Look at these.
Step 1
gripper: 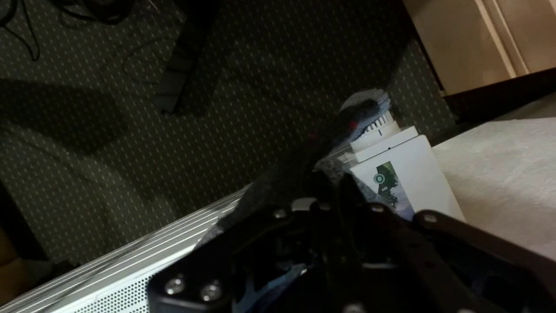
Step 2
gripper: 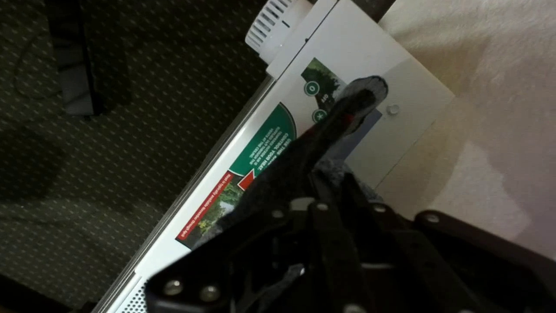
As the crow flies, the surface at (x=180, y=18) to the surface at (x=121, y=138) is 364 millimetres.
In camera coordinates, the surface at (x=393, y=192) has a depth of 278 millimetres.
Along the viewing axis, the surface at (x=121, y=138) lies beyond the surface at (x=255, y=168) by 618 millimetres.
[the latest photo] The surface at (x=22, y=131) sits 878 millimetres from the camera.
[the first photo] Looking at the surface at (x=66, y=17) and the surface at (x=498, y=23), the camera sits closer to the surface at (x=498, y=23).
